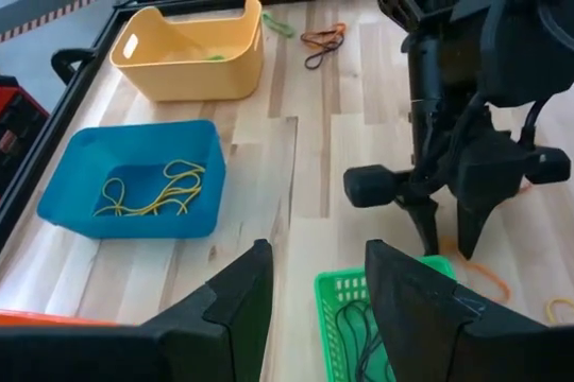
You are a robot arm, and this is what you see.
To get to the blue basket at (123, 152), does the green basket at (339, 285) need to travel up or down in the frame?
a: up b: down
a
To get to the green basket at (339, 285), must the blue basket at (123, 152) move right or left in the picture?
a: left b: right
b
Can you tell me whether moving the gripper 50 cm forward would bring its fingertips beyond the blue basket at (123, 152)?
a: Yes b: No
a
